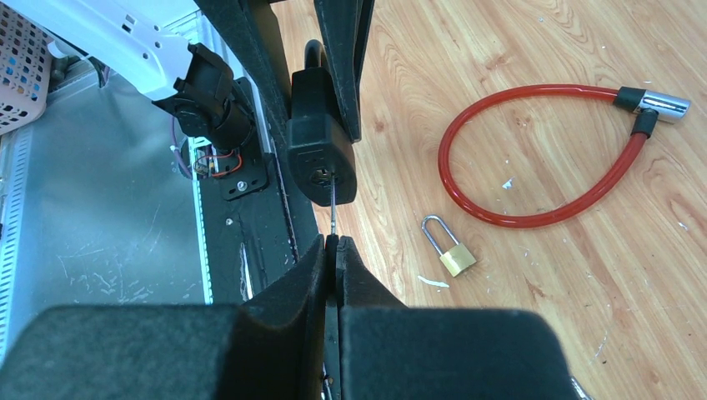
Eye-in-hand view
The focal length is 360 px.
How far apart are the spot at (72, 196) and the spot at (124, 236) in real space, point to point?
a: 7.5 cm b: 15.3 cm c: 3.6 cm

b

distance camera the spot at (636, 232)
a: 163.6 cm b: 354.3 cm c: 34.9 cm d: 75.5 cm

c

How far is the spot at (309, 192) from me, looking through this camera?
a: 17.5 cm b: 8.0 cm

a

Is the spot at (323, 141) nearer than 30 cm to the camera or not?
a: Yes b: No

a

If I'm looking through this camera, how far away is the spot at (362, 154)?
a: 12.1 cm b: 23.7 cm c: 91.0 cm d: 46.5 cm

d

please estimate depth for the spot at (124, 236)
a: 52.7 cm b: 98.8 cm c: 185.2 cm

a

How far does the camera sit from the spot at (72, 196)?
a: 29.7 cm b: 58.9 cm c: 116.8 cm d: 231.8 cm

b

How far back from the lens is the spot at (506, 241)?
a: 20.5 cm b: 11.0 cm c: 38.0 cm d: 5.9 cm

c

